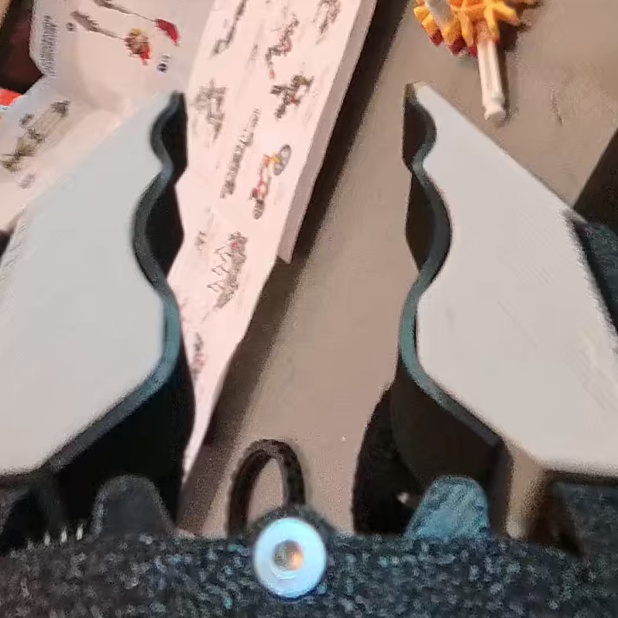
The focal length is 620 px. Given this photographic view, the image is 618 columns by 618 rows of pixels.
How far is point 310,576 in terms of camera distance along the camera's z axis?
0.058 metres

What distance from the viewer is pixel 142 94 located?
481 millimetres

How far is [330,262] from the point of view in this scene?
238mm

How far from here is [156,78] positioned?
472mm

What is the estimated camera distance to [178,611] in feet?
0.180

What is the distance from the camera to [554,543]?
69 millimetres

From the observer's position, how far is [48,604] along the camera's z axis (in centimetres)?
5.5

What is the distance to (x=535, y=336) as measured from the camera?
79mm

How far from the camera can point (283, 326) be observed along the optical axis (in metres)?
0.259
